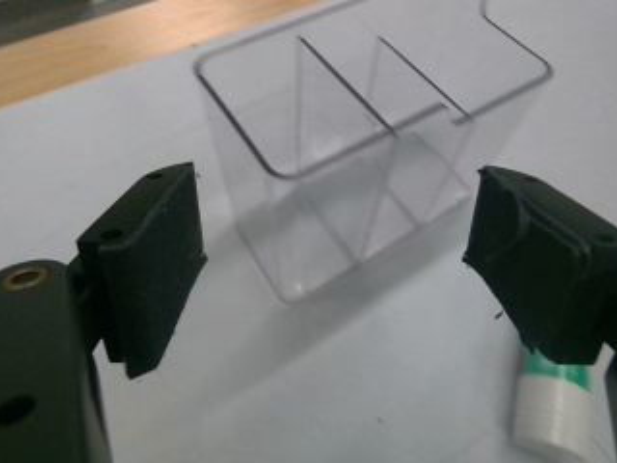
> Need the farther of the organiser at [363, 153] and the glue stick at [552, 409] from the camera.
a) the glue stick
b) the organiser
a)
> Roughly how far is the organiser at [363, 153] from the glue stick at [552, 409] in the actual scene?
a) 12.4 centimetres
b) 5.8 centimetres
a)
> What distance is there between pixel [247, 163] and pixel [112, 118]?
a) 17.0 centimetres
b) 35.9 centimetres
a)
